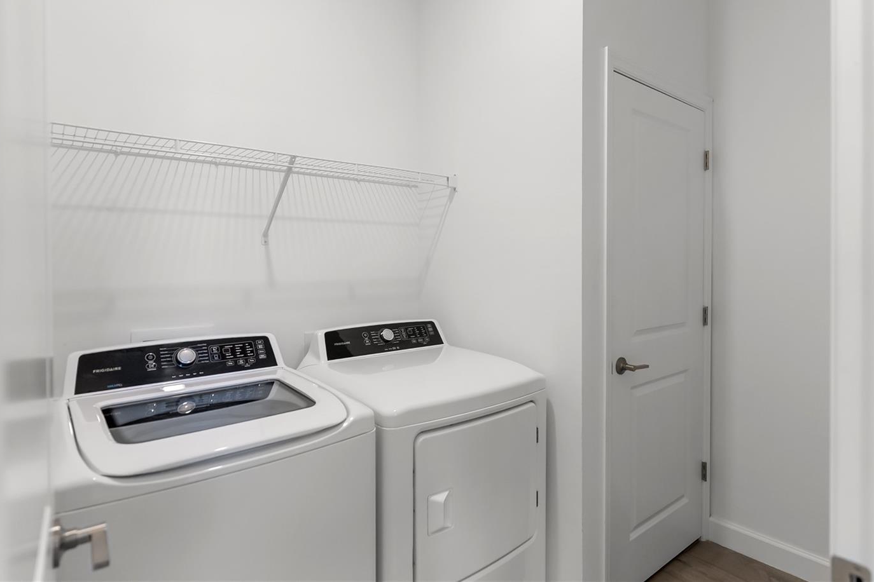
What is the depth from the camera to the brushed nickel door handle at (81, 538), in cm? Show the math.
Edge pixels: (52, 546), (108, 546)
True span across the view ≈ 7.9 cm
Apparent span = 108 - 52 = 56 px
Focal length ≈ 450 px
Distance from the camera = focal length · true span / apparent span = 450 · 7.9 / 56 = 63.5 cm
